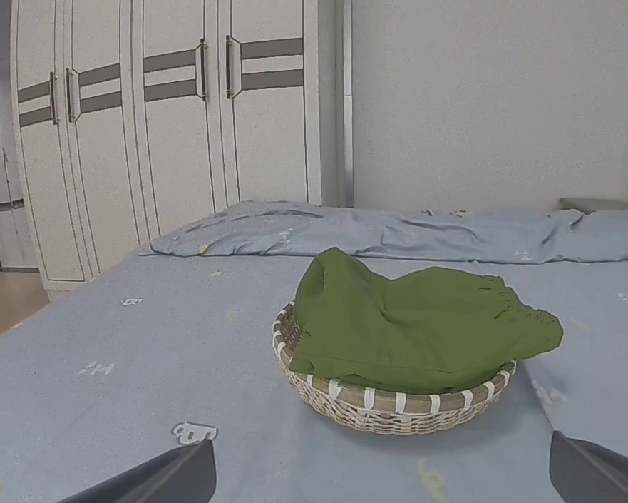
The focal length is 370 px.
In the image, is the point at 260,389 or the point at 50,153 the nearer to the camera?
the point at 260,389

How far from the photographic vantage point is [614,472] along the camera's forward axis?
5.5 centimetres

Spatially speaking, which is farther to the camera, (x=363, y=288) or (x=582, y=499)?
(x=363, y=288)

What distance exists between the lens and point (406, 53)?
168.6 cm

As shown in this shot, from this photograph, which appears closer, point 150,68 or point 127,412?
point 127,412

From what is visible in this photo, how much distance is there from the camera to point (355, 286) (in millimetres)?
344

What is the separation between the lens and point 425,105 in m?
1.742

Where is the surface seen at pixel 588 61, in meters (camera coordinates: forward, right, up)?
(1.481, 1.401, 1.035)

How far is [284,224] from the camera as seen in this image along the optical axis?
3.436 ft

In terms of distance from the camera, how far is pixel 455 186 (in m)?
1.823

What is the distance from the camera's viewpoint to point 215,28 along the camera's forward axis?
4.391 feet

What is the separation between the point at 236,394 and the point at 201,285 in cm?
40.0

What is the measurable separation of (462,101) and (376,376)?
1784 millimetres

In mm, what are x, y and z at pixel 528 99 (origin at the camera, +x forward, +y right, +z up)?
(1615, 1075, 801)

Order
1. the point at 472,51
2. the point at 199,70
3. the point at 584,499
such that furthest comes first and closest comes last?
the point at 472,51 > the point at 199,70 > the point at 584,499

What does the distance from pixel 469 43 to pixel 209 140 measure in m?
1.331

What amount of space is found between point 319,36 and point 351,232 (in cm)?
87.8

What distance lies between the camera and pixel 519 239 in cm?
84.6

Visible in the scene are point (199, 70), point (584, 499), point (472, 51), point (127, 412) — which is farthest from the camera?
point (472, 51)

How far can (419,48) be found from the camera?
5.473 ft

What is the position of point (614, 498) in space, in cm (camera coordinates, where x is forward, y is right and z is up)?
(5.2, 6.1, -5.3)

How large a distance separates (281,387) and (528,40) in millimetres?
2000

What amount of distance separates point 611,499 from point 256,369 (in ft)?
1.518
